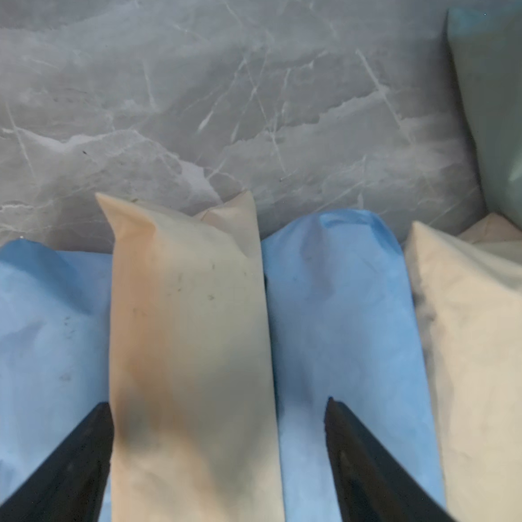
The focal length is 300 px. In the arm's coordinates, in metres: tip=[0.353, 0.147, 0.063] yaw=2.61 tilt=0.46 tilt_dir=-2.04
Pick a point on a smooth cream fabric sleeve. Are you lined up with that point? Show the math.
Smooth cream fabric sleeve: pixel (195, 459)
Spot straight below the gripper: (224, 421)
Gap right in the picture ≈ -0.009 m
Gap up in the picture ≈ -0.011 m
Picture right, in the arm's axes = (cos(yaw), sin(yaw)) = (cos(2.61), sin(2.61)) = (-0.862, 0.507)
Picture up, in the arm's axes = (-sin(yaw), cos(yaw)) = (-0.507, -0.862)
Move = gap right × picture right + gap up × picture up = -0.009 × (-0.862, 0.507) + (-0.011) × (-0.507, -0.862) = (0.013, 0.005) m
Target = tip + move = (0.353, 0.147) + (0.013, 0.005) = (0.366, 0.152) m
Length of the move = √(0.013² + 0.005²) = 0.014 m
Lined up (within 0.02 m)? 0.014 < 0.02, so yes
